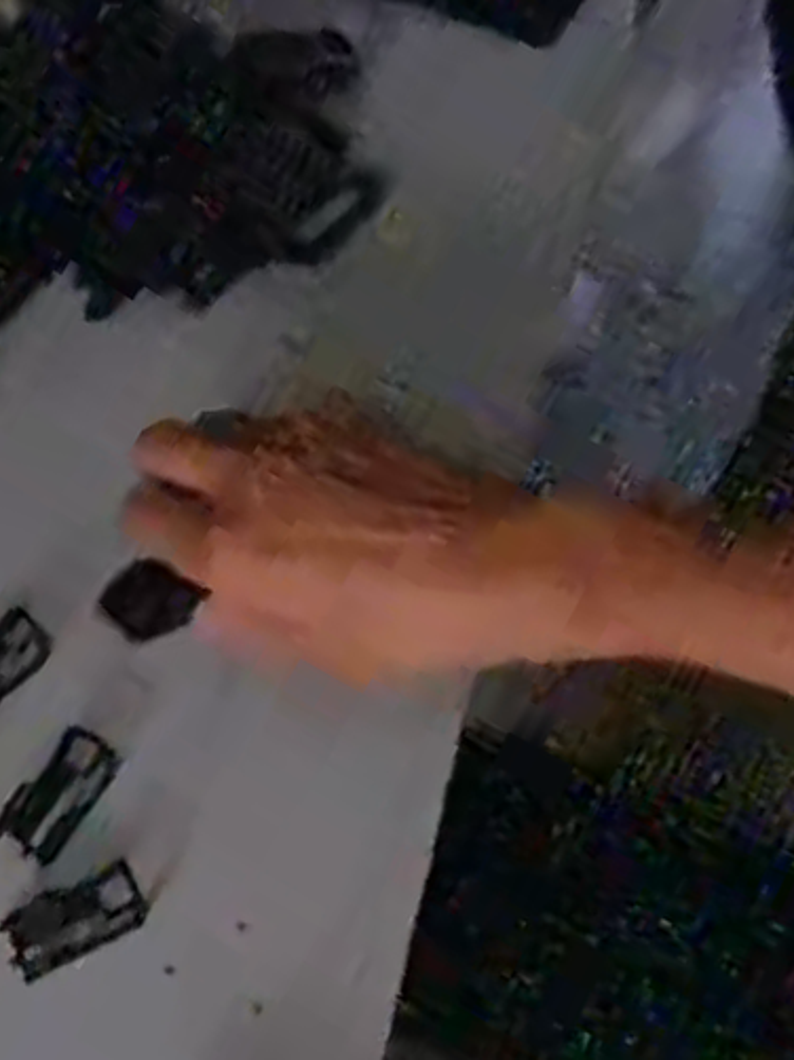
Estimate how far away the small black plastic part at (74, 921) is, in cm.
38.9
